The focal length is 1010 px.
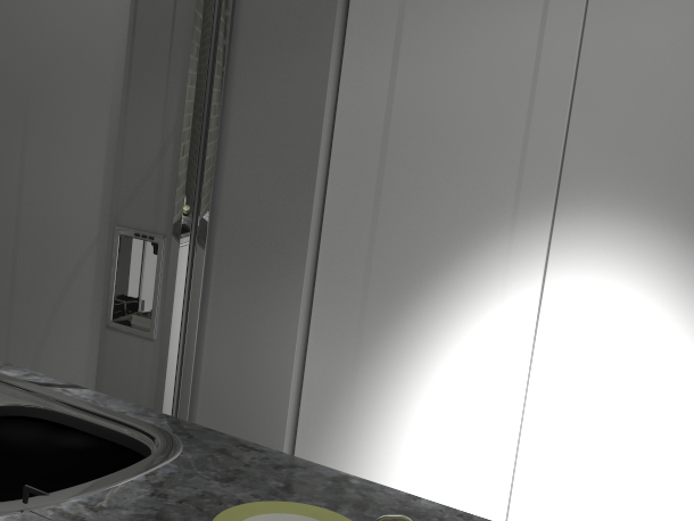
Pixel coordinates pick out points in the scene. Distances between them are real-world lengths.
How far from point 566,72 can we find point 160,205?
51.6 inches

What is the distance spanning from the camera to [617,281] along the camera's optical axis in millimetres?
2445

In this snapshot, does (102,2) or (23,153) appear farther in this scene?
(23,153)

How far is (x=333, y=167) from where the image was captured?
2834 millimetres

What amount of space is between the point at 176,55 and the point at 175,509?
1.87 meters

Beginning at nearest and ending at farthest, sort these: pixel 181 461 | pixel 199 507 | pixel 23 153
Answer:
pixel 199 507
pixel 181 461
pixel 23 153

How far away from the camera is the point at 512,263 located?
102 inches

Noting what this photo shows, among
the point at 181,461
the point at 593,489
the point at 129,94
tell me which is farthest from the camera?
the point at 129,94

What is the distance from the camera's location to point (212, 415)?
306 centimetres

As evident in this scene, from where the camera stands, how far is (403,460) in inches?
110

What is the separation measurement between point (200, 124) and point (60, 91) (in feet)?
2.08

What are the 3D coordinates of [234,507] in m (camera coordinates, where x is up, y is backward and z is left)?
(-0.36, -1.46, 0.16)

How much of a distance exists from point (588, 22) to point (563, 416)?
98 cm

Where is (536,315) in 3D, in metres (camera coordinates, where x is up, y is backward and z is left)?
(-0.14, -2.56, -0.48)

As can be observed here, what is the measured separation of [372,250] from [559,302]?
0.55 metres

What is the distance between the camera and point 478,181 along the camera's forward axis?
2.61m

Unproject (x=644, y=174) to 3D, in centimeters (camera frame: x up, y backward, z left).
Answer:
(21, -240, -71)

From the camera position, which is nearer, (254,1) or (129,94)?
(254,1)

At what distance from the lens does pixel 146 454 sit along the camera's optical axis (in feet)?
5.75

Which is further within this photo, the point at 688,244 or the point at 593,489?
the point at 593,489

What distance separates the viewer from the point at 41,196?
342 cm

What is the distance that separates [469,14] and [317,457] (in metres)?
1.31

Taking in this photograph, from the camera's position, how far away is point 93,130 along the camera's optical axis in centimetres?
328
